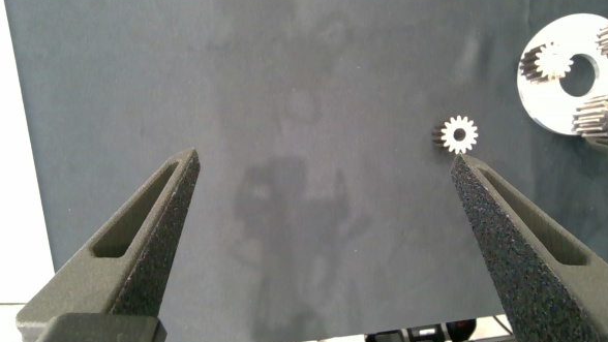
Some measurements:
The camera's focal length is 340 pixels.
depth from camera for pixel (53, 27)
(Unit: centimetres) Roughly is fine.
About 37 cm.
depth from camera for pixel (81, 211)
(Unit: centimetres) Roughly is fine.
About 38 cm.
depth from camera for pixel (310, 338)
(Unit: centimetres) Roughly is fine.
About 41 cm.
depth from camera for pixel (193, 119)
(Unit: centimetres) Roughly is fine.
About 38 cm.
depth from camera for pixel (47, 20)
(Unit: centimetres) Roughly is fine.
About 37 cm.
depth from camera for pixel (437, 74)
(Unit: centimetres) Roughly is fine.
About 40 cm.
